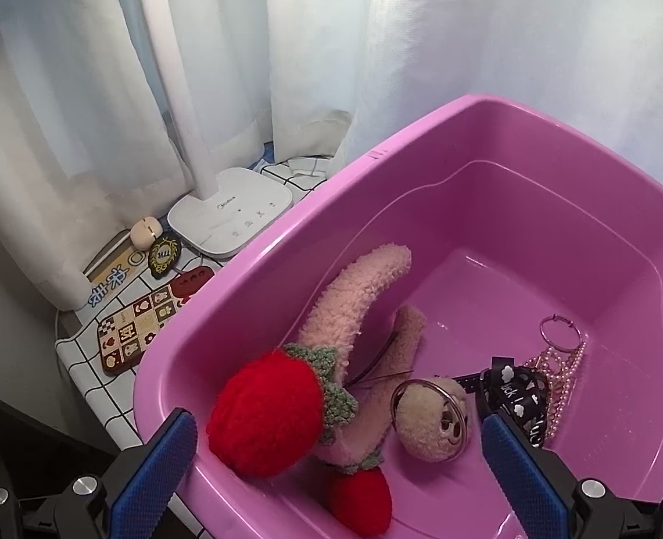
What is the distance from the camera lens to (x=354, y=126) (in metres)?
0.34

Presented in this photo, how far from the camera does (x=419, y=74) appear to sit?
0.26 metres

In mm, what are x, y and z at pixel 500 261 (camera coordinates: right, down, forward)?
(186, -12, 365)

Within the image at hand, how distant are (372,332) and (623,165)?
270 mm

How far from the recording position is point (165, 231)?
17.17 inches

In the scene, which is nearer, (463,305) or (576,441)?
(576,441)

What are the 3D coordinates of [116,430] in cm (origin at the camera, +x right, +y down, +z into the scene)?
(-21.0, 14.8, 27.3)

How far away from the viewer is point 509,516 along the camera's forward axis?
0.22 meters

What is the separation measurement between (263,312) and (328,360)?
0.132 ft

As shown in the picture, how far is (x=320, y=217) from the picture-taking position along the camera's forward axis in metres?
0.18

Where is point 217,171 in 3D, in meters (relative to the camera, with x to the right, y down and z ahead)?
(-0.159, -0.140, 0.473)

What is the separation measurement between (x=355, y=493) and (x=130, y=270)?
375mm

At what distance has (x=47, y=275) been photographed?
323 mm

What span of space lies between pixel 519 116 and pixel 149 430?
0.34 metres

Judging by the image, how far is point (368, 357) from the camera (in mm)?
305

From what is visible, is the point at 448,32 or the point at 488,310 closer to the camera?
the point at 448,32

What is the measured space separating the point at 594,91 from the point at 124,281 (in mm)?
554

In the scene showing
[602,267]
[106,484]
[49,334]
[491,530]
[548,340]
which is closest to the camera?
[106,484]

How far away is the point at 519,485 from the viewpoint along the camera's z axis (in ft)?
0.24

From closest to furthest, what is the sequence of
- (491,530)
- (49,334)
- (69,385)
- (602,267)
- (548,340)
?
(491,530) < (602,267) < (548,340) < (49,334) < (69,385)

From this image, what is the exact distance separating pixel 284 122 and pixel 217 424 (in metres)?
0.42

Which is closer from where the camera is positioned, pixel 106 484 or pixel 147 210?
pixel 106 484

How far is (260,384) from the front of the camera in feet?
0.46
